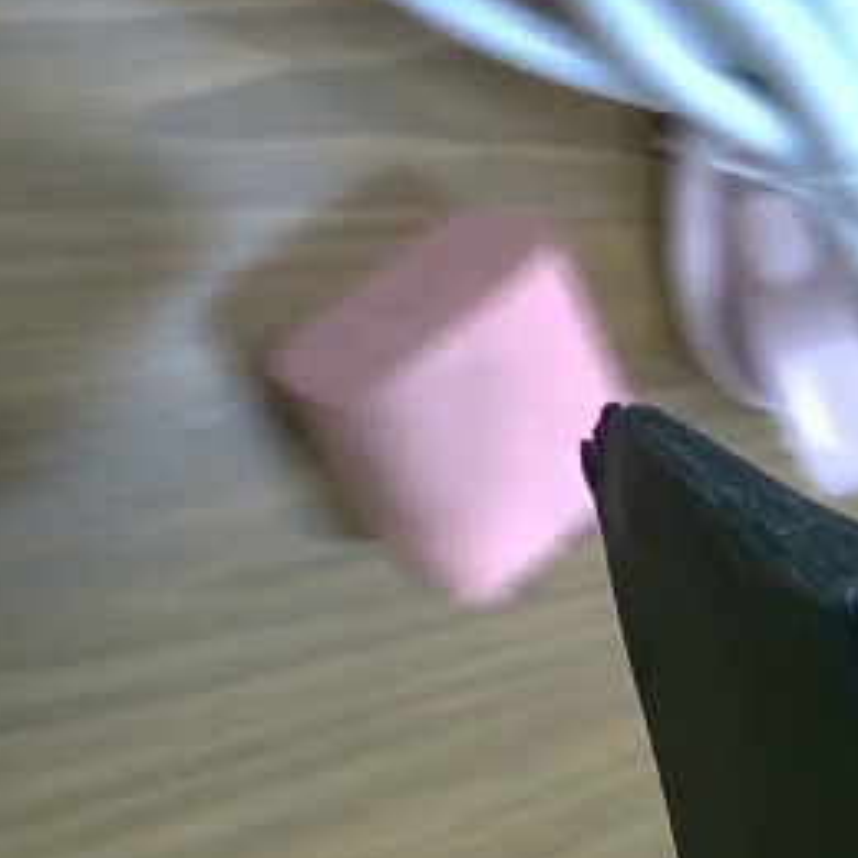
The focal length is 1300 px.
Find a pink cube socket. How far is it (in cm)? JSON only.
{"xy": [447, 387], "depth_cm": 17.5}
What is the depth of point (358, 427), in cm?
17.5
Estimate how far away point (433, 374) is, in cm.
17.3
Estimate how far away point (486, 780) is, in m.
0.23
